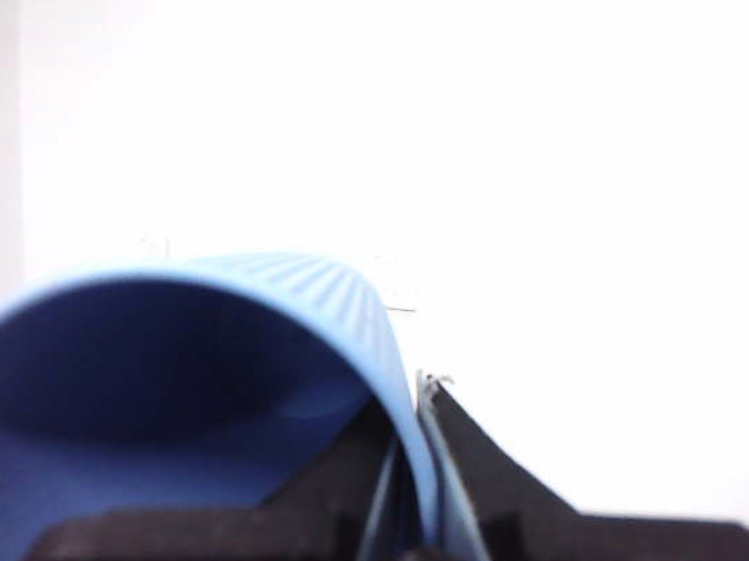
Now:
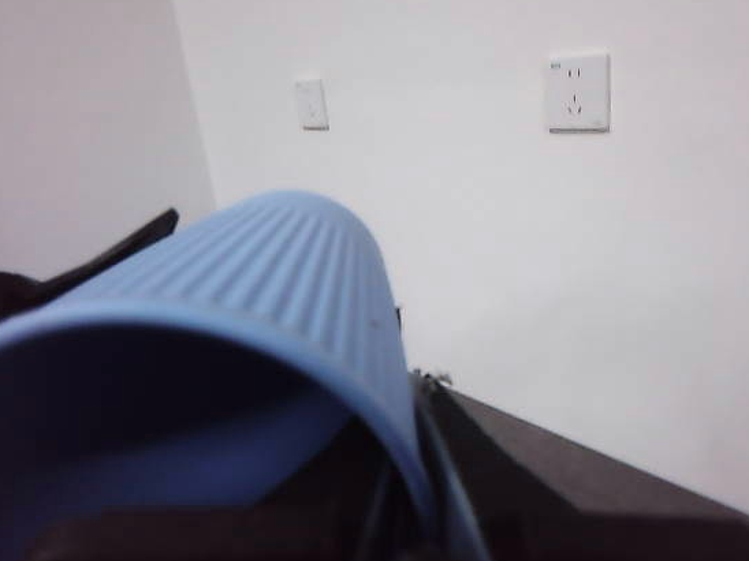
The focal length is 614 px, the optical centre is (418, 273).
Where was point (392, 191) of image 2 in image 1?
hidden
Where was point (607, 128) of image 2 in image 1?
[415, 310]
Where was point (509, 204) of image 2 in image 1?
hidden
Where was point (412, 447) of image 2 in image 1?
on the gripper
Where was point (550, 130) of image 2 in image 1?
hidden
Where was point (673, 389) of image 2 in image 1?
hidden
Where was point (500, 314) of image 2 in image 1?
hidden
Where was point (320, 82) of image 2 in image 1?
[170, 244]
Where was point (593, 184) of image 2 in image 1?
[406, 350]
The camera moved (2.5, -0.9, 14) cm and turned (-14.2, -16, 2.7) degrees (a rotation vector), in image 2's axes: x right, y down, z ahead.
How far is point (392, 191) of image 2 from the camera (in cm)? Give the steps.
In image 1: hidden, so can't triangulate
Estimated depth: about 100.0 cm
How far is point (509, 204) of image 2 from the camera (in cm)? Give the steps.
In image 1: hidden, so can't triangulate
Estimated depth: about 85.5 cm
